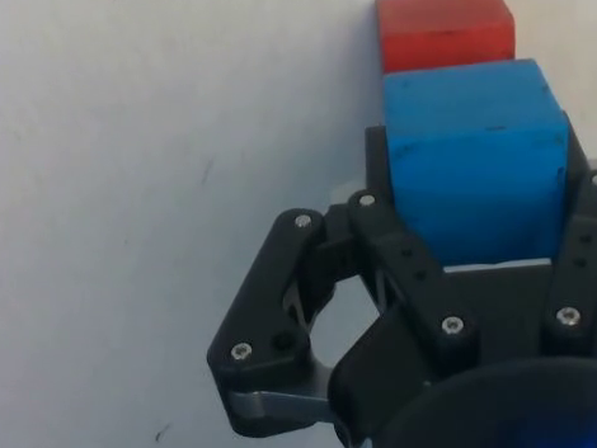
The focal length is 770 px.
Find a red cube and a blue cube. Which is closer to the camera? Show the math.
Red cube: pixel (464, 26), depth ≈ 27.3 cm
Blue cube: pixel (480, 221), depth ≈ 20.1 cm
Depths: 20.1 < 27.3
Closer: blue cube
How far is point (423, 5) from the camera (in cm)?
29.8
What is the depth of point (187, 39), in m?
0.32
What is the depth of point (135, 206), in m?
0.36
